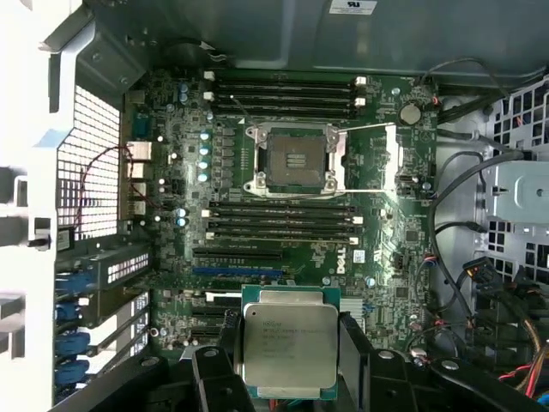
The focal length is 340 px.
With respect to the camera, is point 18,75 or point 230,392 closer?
point 230,392

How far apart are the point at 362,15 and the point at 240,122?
0.492 ft

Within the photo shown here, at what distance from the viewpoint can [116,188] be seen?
0.31 m

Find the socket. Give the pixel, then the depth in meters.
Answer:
(297, 160), 0.344 meters

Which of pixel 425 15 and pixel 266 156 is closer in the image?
pixel 425 15

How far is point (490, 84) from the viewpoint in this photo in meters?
0.35

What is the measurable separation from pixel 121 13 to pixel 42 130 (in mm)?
101

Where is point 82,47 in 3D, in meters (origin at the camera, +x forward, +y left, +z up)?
(0.209, 0.118, 0.102)

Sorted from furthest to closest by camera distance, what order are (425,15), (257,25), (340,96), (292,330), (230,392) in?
(340,96), (257,25), (425,15), (292,330), (230,392)

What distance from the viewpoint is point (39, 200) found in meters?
0.20

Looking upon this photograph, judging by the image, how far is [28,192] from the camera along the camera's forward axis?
19.6 centimetres

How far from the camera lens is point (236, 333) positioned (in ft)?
0.44

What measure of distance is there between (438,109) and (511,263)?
16.3 centimetres

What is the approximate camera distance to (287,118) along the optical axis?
345 mm

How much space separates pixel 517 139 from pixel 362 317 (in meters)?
0.23

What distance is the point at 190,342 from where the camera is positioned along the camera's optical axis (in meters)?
0.34

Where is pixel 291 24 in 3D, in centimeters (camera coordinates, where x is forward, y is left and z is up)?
(26.3, -1.4, 14.6)

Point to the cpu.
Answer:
[287,346]

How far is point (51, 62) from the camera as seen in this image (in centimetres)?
21.1
